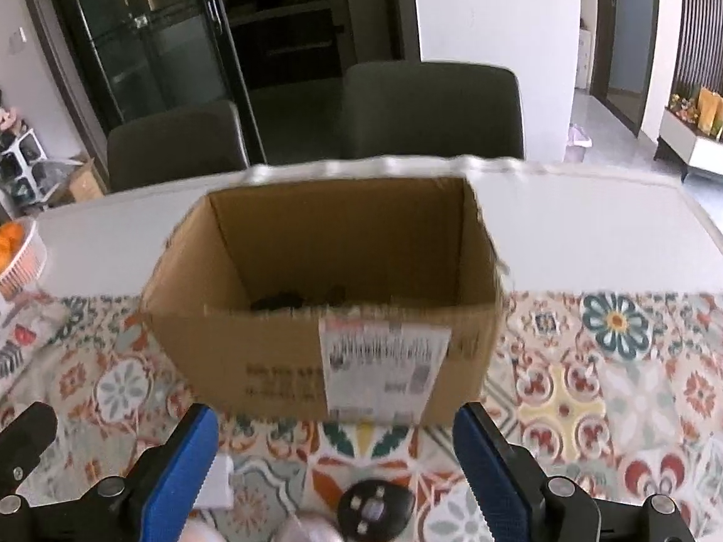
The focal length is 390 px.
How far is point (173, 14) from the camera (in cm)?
113.3
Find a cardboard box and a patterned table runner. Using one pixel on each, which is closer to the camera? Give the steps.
Cardboard box: at (404, 261), depth: about 36.0 cm
Patterned table runner: at (637, 397), depth: about 28.5 cm
Compare the depths: 28.5 < 36.0
Closer to the camera: patterned table runner
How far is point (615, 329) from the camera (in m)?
0.338
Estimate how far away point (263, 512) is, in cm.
28.7
